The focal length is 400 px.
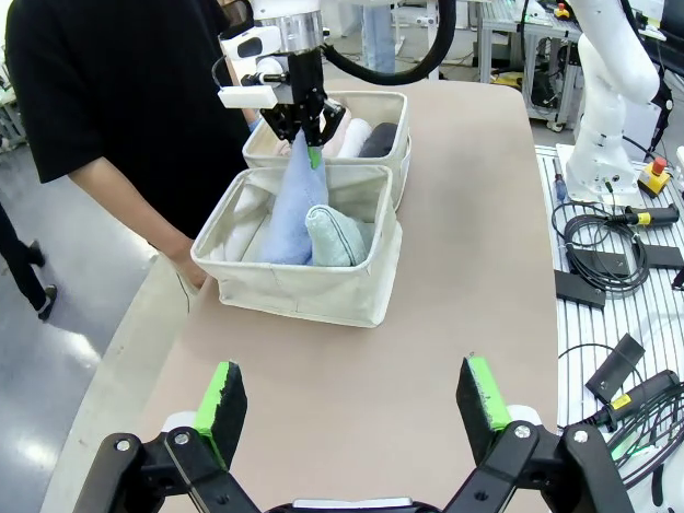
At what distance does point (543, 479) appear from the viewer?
88 millimetres

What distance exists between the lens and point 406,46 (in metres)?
3.690

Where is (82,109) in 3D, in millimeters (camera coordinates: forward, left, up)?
(525, 428, 244)

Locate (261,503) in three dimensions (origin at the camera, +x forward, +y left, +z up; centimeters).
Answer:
(43.8, 10.5, -32.1)

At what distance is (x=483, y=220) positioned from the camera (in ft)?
2.260

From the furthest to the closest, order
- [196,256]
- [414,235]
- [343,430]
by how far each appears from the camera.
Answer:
[414,235] > [196,256] > [343,430]

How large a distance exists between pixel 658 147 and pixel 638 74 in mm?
1928

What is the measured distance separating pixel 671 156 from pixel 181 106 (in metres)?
2.604

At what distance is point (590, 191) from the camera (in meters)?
0.870

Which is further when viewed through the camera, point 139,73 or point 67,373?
point 67,373

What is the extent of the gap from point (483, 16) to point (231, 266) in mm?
2149

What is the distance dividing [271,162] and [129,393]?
1.417 m

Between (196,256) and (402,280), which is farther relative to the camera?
(402,280)

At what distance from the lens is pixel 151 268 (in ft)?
6.568

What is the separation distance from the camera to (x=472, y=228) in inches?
26.79

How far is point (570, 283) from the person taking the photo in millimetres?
723

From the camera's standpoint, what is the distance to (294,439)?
19.32 inches
